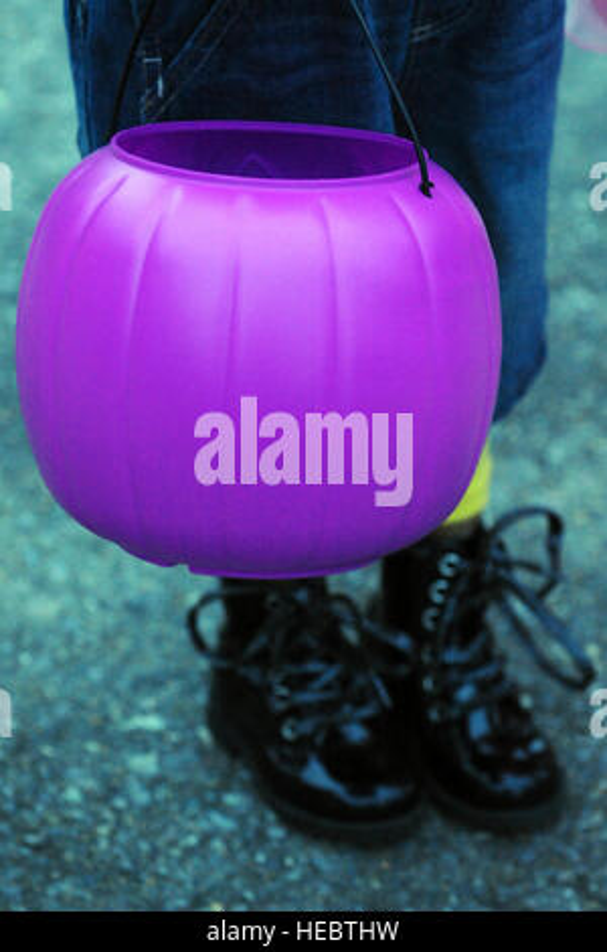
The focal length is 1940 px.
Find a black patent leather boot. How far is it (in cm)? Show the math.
Location: (472, 673)
Edge pixels: (464, 543), (500, 831)
Apparent size = √((500 − 464)² + (831 − 543)²) = 290 px
True size ≈ 16.7 cm
Depth = focal length × true size / apparent size = 1940 × 16.7 / 290 = 111.7 cm
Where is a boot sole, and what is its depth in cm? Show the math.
Location: (310, 819)
Edge pixels: (207, 722), (393, 843)
Apparent size = √((393 − 207)² + (843 − 722)²) = 222 px
True size ≈ 12.5 cm
Depth = focal length × true size / apparent size = 1940 × 12.5 / 222 = 109.2 cm
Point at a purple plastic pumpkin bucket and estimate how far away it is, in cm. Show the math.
Location: (259, 345)
Edge pixels: (21, 329), (498, 365)
Apparent size = √((498 − 21)² + (365 − 329)²) = 478 px
True size ≈ 20.1 cm
Depth = focal length × true size / apparent size = 1940 × 20.1 / 478 = 81.6 cm
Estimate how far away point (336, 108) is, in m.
0.90
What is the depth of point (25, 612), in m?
1.27
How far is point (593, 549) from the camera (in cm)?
135.4
